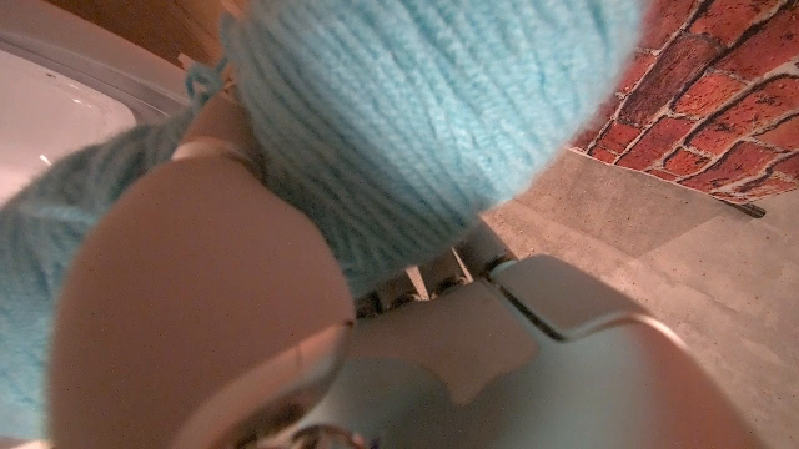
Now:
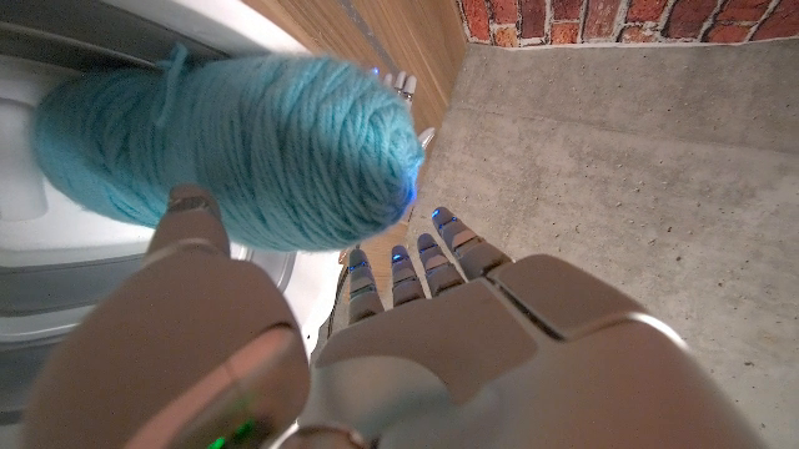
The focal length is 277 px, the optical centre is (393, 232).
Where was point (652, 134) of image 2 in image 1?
[546, 213]
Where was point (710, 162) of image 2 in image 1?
[578, 246]
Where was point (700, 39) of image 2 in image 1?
[587, 152]
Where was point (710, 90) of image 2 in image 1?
[587, 192]
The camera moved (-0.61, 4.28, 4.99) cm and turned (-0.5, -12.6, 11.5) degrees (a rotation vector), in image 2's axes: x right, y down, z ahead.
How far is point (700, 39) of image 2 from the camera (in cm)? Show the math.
Same point in image 1: (587, 152)
Lens distortion: small, but non-square pixels can throw off triangulation
Depth by eye ≈ 55.5 cm
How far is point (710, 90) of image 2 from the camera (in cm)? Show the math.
Same point in image 1: (587, 192)
Lens distortion: small, but non-square pixels can throw off triangulation
Depth by eye ≈ 55.6 cm
